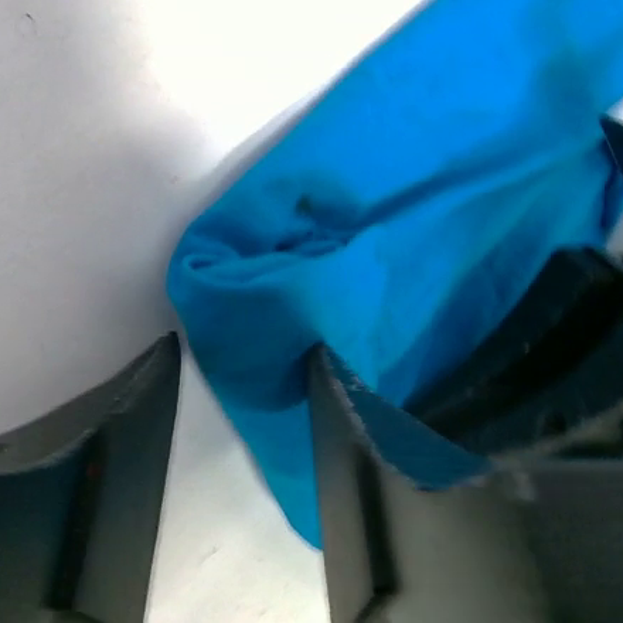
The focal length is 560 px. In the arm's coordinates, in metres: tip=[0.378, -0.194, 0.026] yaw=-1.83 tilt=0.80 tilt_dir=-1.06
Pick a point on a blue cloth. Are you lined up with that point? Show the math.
Blue cloth: at (385, 234)
Going straight down, the gripper lands at: (243, 352)
Gap right in the image ≈ 0.053 m
Gap up in the image ≈ 0.025 m
Image right, in the arm's axes = (cos(yaw), sin(yaw)) = (cos(-1.83), sin(-1.83)) = (-0.256, -0.967)
Image up, in the arm's axes = (-sin(yaw), cos(yaw)) = (0.967, -0.256)
Move = gap right * image right + gap up * image up = 0.053 * (-0.256, -0.967) + 0.025 * (0.967, -0.256) = (0.011, -0.058) m
Goal = tip + move = (0.378, -0.194) + (0.011, -0.058) = (0.389, -0.252) m
Length of the move = sqrt(0.011^2 + (-0.058)^2) = 0.059 m
Lined up (within 0.02 m)? 0.059 >= 0.02, so no
